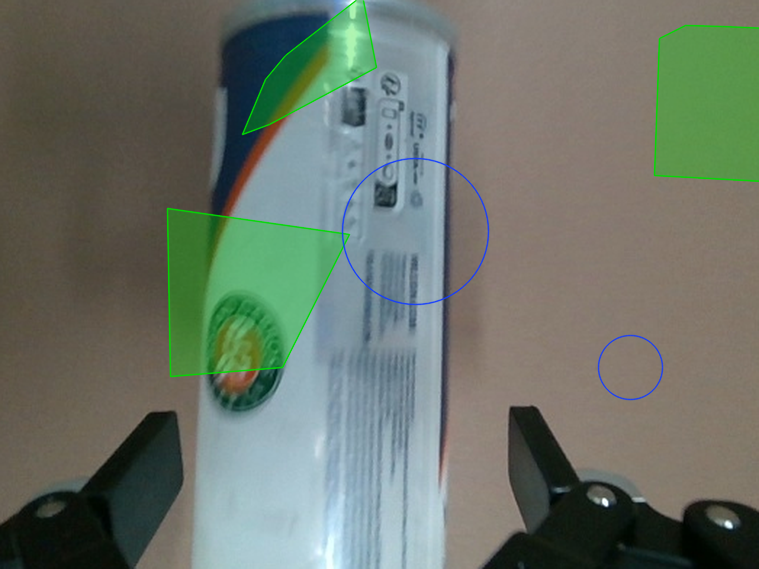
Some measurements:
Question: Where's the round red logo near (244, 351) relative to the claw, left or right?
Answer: left

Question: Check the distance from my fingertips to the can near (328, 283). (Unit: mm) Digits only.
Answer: 62

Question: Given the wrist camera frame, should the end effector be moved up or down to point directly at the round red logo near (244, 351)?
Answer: up

